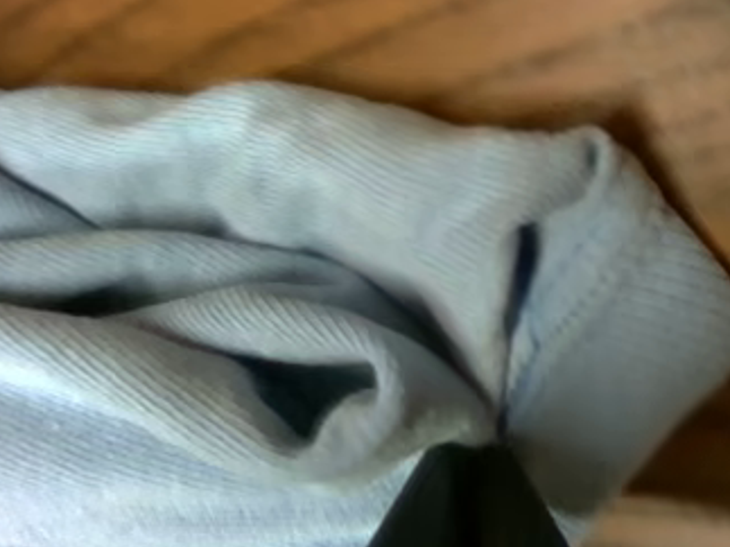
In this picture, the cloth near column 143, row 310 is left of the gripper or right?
left
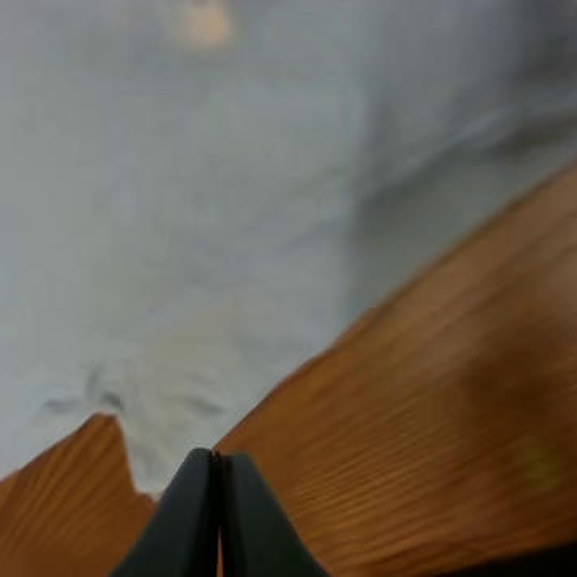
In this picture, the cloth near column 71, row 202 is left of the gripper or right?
left
